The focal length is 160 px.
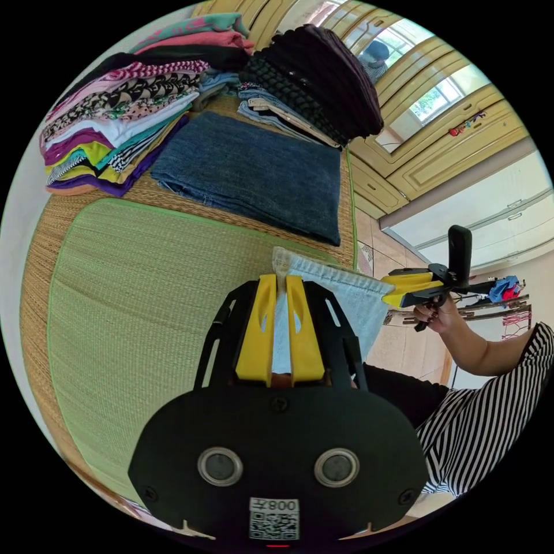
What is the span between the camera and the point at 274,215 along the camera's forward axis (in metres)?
0.330

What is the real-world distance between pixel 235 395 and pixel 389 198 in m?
1.829

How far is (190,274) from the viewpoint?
11.54 inches

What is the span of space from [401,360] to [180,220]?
7.544 ft

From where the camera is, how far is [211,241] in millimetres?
317

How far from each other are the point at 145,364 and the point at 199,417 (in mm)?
329

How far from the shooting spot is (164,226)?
0.287 m

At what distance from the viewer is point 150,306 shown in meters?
0.257

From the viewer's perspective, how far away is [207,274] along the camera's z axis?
0.996 feet

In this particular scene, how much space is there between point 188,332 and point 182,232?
8.08 inches

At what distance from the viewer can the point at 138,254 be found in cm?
26.0

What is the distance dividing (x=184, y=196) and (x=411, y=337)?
2.436 meters

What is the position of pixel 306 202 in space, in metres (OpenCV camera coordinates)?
(0.063, -0.191, 0.361)

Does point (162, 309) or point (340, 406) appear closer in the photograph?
point (340, 406)

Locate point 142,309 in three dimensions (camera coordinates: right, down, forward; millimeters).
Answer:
(-274, 53, 250)

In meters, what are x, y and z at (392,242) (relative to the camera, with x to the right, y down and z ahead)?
(1.409, -0.511, 1.734)

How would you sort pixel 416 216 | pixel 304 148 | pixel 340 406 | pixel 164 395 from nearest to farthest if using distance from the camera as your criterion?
pixel 340 406 < pixel 164 395 < pixel 304 148 < pixel 416 216

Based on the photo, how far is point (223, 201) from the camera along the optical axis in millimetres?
314

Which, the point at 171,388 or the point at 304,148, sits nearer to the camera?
the point at 171,388

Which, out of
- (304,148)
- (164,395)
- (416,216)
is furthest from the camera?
(416,216)

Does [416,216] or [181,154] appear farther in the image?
[416,216]

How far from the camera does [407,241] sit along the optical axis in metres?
1.715

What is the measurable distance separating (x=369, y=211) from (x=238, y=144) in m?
1.681
